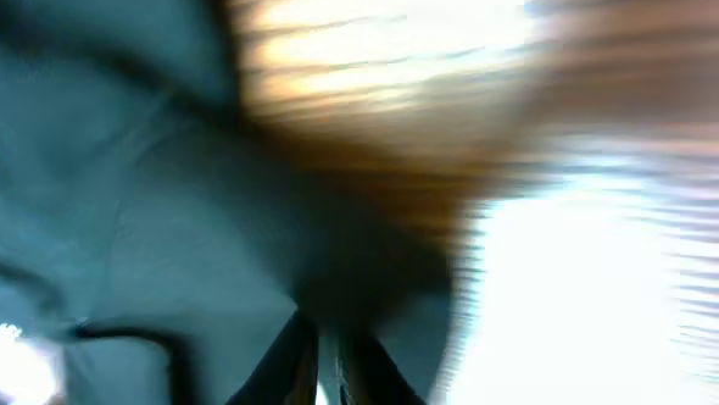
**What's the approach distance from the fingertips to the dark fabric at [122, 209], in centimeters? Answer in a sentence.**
To be level with the dark fabric at [122, 209], the gripper must still advance 4.7 cm.

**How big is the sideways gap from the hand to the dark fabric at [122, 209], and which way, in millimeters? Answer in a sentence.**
The lateral move that lines the hand up with the dark fabric at [122, 209] is 70 mm left.

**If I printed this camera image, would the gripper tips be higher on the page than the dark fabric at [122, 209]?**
No.

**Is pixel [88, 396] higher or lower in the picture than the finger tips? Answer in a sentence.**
Pixel [88, 396] is lower in the picture.

